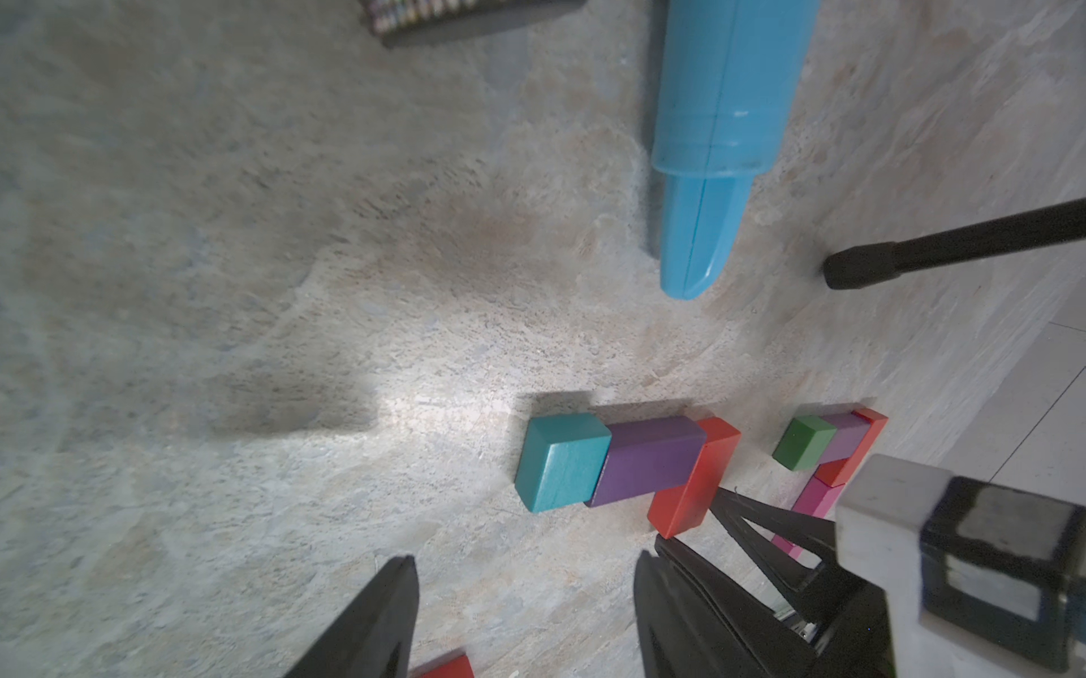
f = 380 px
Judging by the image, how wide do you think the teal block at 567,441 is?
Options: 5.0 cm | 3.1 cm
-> 3.1 cm
